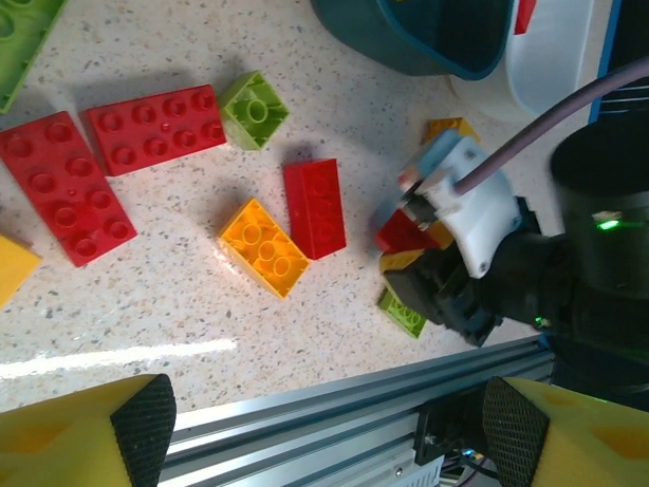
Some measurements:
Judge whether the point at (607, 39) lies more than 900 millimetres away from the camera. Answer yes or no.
No
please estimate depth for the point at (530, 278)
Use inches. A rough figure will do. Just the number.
9
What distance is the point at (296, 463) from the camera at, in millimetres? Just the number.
332
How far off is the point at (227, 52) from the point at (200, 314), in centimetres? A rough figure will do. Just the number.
16
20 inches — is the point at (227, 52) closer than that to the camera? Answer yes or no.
Yes
